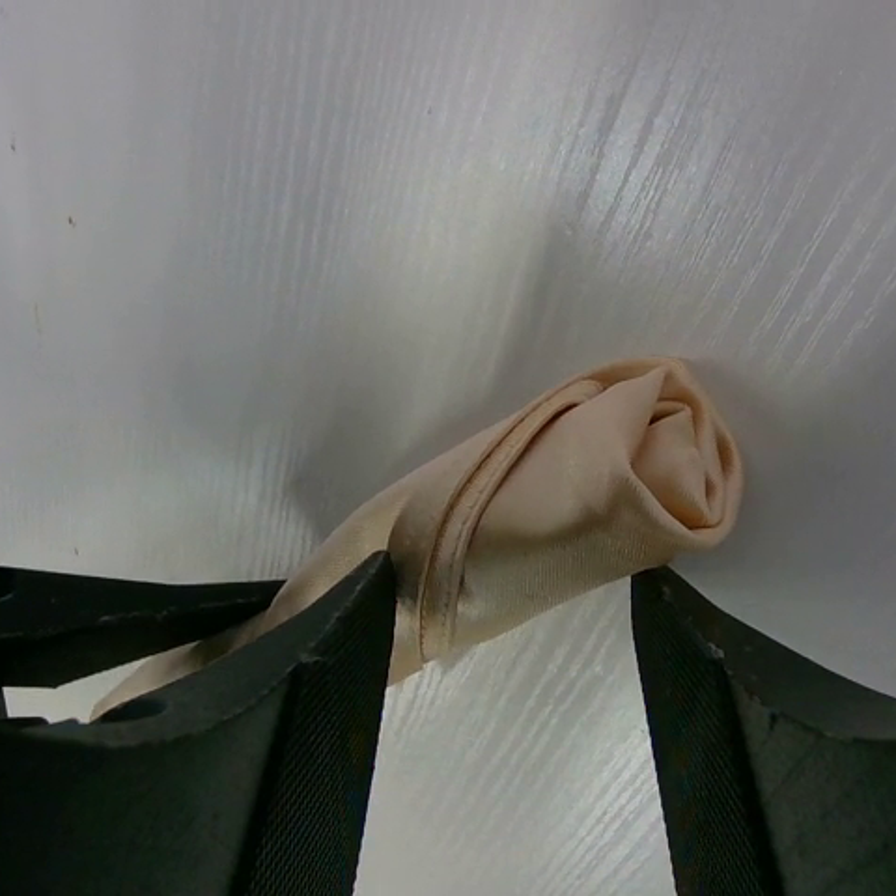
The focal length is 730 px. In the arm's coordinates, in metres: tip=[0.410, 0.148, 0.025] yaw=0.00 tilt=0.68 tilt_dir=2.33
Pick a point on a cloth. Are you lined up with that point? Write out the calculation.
Cloth: at (605, 480)
Where the gripper would land if lowered vertically: (511, 551)
Offset right in the image ≈ 0.023 m
Offset up in the image ≈ 0.024 m
Image right, in the arm's axes = (cos(yaw), sin(yaw)) = (cos(0.00), sin(0.00)) = (1.000, 0.000)
Image up, in the arm's axes = (-sin(yaw), cos(yaw)) = (0.000, 1.000)
Move = offset right × image right + offset up × image up = 0.023 × (1.000, 0.000) + 0.024 × (0.000, 1.000) = (0.023, 0.024) m
Goal = tip + move = (0.410, 0.148) + (0.023, 0.024) = (0.433, 0.172) m
Length of the move = √(0.023² + 0.024²) = 0.033 m
Lined up (within 0.02 m)? 0.033 ≥ 0.02, so no
